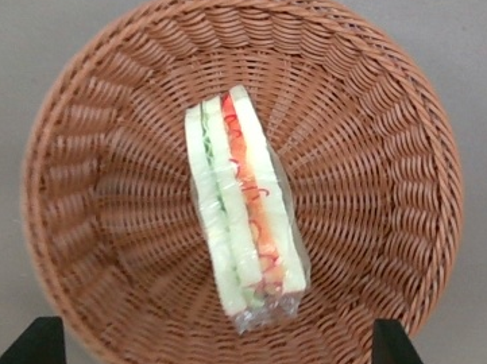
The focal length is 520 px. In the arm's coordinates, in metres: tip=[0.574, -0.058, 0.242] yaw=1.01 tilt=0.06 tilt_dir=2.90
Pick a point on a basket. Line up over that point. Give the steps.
Basket: at (365, 125)
Where the gripper would land: (243, 228)
Gap right in the image: about 0.086 m
Gap up in the image: about 0.051 m
Image right, in the arm's axes = (cos(yaw), sin(yaw)) = (cos(1.01), sin(1.01)) = (0.532, 0.847)
Image up, in the arm's axes = (-sin(yaw), cos(yaw)) = (-0.847, 0.532)
Move = gap right * image right + gap up * image up = 0.086 * (0.532, 0.847) + 0.051 * (-0.847, 0.532) = (0.003, 0.100) m
Goal = tip + move = (0.574, -0.058) + (0.003, 0.100) = (0.577, 0.042) m
Length of the move = sqrt(0.003^2 + 0.100^2) = 0.100 m
Lined up to begin with (within 0.02 m)? 0.100 >= 0.02, so no
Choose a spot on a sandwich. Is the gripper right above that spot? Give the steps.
Sandwich: at (242, 207)
Where the gripper would land: (243, 228)
Gap right in the image: about -0.001 m
Gap up in the image: about 0.010 m
Image right, in the arm's axes = (cos(yaw), sin(yaw)) = (cos(1.01), sin(1.01)) = (0.532, 0.847)
Image up, in the arm's axes = (-sin(yaw), cos(yaw)) = (-0.847, 0.532)
Move = gap right * image right + gap up * image up = -0.001 * (0.532, 0.847) + 0.010 * (-0.847, 0.532) = (-0.009, 0.004) m
Goal = tip + move = (0.574, -0.058) + (-0.009, 0.004) = (0.565, -0.054) m
Length of the move = sqrt((-0.009)^2 + 0.004^2) = 0.010 m
Lined up (within 0.02 m)? 0.010 < 0.02, so yes
